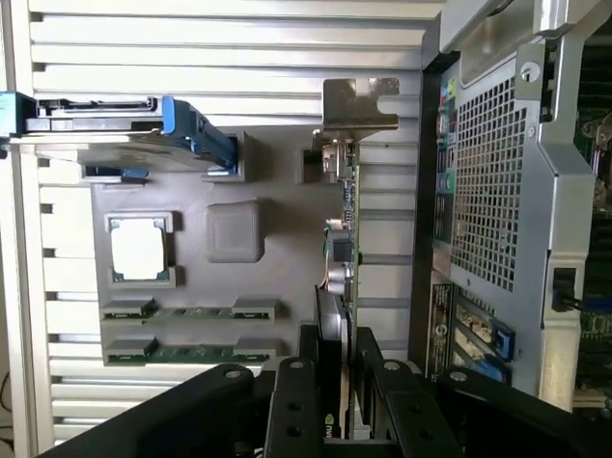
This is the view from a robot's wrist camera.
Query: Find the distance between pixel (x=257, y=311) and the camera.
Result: The photo places pixel (x=257, y=311) at a depth of 311 mm.
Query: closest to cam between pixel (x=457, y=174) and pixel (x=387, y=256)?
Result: Of pixel (x=457, y=174) and pixel (x=387, y=256), nearest the camera position is pixel (x=457, y=174).
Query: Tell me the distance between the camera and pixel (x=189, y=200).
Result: Along the camera's viewing axis, pixel (x=189, y=200) is 325 mm out.
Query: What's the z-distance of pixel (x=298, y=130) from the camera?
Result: The camera is separated from pixel (x=298, y=130) by 321 mm.
